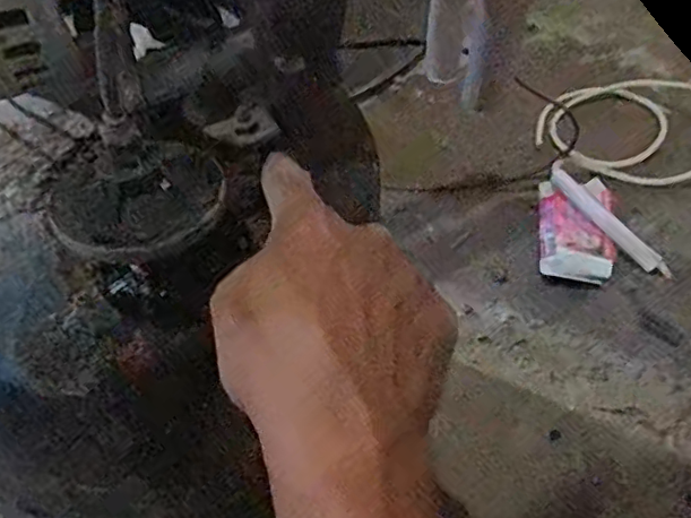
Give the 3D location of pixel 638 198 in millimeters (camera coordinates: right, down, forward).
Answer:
(351, -73, 736)

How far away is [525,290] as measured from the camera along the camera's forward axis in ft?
2.203

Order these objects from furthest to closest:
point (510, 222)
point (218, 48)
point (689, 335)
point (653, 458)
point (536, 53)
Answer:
1. point (536, 53)
2. point (510, 222)
3. point (689, 335)
4. point (653, 458)
5. point (218, 48)

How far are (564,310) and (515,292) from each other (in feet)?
0.182

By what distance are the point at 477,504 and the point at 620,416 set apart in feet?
0.509

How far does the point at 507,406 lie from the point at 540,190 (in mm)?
295

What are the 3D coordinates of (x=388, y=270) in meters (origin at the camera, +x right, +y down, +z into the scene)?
(0.018, 0.005, 0.254)

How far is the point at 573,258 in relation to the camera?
2.162 feet

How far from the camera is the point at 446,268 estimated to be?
28.06 inches

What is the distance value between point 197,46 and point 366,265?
15.3 centimetres

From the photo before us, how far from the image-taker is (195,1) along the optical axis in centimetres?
30.8

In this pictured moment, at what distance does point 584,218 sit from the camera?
2.295ft

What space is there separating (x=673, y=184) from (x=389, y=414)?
2.165 ft

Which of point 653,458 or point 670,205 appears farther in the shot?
point 670,205

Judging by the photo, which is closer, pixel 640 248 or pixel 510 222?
pixel 640 248

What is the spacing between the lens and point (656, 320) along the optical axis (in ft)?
2.020

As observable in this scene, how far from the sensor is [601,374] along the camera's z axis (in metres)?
0.592

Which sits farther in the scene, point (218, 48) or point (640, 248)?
point (640, 248)

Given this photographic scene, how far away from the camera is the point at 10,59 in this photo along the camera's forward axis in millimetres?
286

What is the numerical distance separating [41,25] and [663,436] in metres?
0.555

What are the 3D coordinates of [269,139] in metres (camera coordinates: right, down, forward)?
(-0.041, -0.065, 0.347)

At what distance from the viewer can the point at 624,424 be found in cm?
55.7

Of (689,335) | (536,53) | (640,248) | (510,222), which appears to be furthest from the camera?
(536,53)
